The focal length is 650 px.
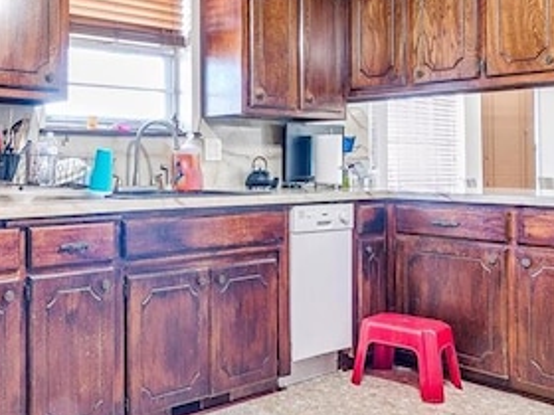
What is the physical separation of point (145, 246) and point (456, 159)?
10.9 feet

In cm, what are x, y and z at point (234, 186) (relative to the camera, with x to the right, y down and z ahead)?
(-26, -13, 386)

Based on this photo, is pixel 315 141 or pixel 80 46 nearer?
pixel 80 46

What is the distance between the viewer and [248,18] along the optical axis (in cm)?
351

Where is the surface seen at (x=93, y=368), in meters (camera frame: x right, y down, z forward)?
(-0.68, 0.60, 2.40)

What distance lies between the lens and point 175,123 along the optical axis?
3.41 metres

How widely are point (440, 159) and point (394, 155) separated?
21.9 inches

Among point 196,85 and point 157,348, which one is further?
point 196,85

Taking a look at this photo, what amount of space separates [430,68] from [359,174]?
0.83 m

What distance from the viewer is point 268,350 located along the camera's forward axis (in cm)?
311

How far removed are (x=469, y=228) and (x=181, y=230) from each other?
1522mm

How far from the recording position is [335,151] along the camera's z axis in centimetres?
399

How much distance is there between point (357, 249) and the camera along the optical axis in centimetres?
356

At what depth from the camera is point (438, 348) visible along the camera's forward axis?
10.8 feet

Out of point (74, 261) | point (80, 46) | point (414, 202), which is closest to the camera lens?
point (74, 261)

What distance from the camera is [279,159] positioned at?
4.11m

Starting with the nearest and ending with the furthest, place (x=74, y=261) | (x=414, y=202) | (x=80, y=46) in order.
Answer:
1. (x=74, y=261)
2. (x=80, y=46)
3. (x=414, y=202)

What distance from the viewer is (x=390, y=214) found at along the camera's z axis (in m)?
3.74

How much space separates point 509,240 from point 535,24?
3.54ft

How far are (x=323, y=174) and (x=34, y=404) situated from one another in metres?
2.26

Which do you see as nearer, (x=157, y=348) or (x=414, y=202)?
(x=157, y=348)

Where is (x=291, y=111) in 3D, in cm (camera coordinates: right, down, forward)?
(7, -55, 378)

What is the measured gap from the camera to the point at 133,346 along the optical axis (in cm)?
253
